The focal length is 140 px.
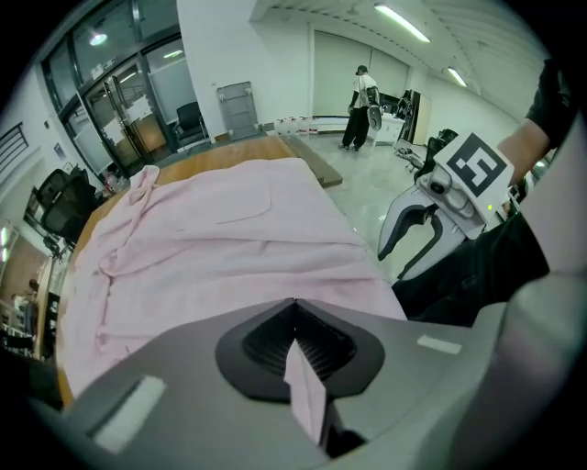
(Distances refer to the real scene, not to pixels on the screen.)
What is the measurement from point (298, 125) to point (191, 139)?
2.435 m

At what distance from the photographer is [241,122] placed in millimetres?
2310

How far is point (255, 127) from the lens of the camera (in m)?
2.464

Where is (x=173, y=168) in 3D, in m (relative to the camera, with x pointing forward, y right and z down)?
(0.377, -0.417, -0.228)

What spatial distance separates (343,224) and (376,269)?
0.084 metres

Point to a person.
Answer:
(363, 91)

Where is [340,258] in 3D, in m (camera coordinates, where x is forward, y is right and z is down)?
(0.179, 0.066, 0.035)

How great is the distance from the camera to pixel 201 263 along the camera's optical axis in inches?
6.90

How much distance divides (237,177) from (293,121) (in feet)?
10.811

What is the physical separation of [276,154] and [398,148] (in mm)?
4023

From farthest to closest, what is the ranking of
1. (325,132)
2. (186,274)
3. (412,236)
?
(325,132) → (412,236) → (186,274)

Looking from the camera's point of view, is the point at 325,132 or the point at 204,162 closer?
the point at 204,162

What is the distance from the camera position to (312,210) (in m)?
0.227

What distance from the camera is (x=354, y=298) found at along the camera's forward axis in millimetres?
148

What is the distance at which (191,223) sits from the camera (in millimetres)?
219

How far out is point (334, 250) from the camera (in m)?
0.186

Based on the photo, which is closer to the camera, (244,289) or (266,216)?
(244,289)

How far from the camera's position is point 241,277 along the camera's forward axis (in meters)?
0.163
